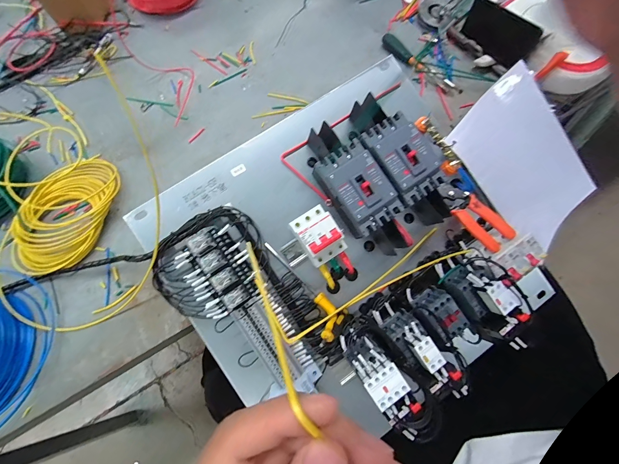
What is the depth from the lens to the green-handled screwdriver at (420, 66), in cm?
60.5
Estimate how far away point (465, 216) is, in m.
0.451
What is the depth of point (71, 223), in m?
0.494
